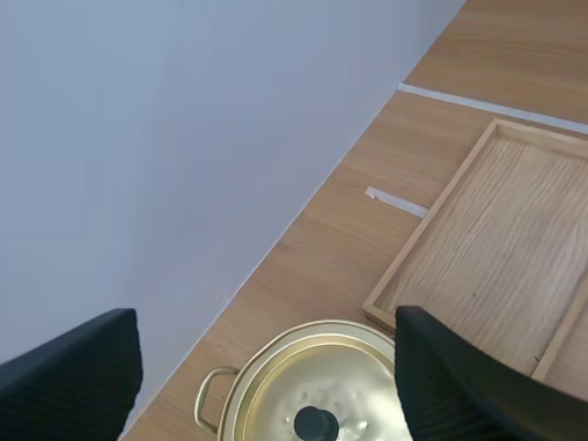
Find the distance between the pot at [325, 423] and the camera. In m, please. Looks like 0.309 meters.
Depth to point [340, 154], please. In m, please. 0.562 meters.
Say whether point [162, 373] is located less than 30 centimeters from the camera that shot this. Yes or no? No.
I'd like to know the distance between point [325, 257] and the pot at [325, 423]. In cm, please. Approximately 21.4 centimeters.
